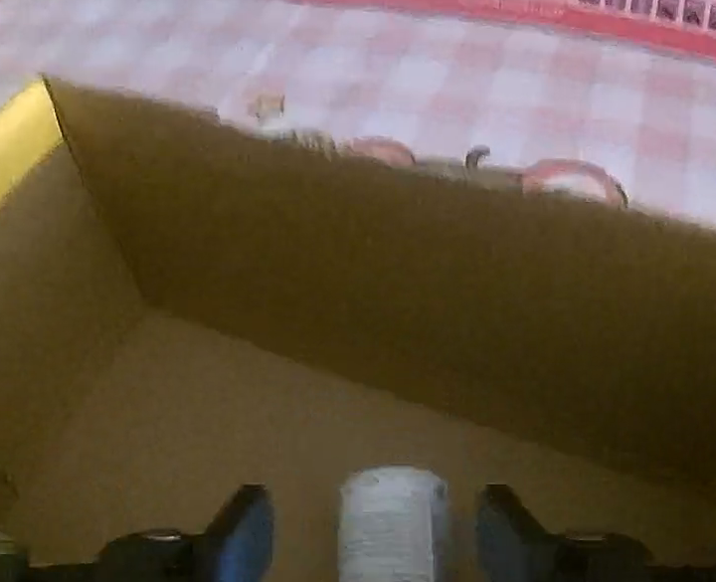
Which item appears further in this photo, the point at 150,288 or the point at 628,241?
the point at 150,288

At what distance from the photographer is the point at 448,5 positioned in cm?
42.1

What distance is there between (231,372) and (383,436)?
6.6 cm

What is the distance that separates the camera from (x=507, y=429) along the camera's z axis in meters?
0.245

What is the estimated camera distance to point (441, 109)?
370mm

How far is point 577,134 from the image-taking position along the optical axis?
0.347 metres

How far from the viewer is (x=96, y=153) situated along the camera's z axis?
0.232 meters

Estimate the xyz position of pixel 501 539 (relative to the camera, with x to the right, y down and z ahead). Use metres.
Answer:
(0.021, 0.037, 0.104)

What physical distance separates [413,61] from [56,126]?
229mm

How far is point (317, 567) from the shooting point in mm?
231

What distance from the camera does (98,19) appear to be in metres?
0.492

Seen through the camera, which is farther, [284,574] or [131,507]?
[131,507]

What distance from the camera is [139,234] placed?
0.260 meters

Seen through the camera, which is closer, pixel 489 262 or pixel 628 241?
pixel 628 241

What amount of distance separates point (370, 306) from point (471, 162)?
14.2 centimetres

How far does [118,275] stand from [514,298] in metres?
0.164

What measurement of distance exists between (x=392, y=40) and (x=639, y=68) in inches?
5.59

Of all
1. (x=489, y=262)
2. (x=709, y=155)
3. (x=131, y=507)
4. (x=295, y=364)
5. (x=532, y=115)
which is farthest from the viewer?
(x=532, y=115)

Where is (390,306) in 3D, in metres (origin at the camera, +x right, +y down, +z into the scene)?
(0.010, 0.005, 0.220)

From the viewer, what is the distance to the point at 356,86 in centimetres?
39.2

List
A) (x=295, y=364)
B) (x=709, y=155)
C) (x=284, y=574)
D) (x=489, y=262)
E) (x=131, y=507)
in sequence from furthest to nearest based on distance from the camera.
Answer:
(x=709, y=155), (x=295, y=364), (x=131, y=507), (x=284, y=574), (x=489, y=262)

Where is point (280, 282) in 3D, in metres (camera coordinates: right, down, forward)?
(-0.025, -0.003, 0.240)

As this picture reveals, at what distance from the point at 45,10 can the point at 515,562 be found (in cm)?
56.9
